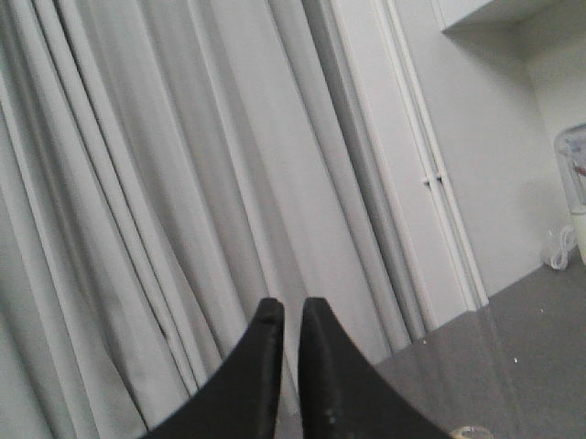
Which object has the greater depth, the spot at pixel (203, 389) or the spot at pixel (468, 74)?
spot at pixel (468, 74)
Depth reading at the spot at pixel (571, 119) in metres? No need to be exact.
1.32
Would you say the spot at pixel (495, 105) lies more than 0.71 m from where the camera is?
yes
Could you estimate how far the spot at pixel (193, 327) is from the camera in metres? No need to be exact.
0.77
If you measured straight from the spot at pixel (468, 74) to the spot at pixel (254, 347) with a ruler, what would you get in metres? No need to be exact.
1.33
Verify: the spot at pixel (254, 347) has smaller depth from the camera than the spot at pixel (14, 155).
yes
